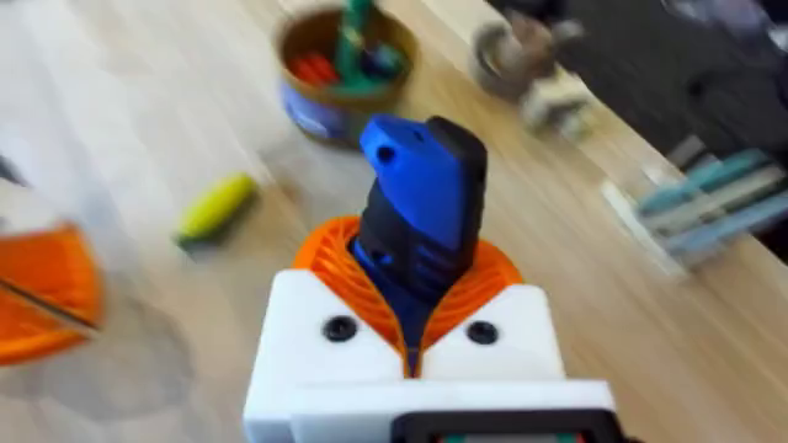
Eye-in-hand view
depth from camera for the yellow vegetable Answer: 15.9 inches
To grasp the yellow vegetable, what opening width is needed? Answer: 1.3 inches
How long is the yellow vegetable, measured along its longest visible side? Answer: 3.3 inches
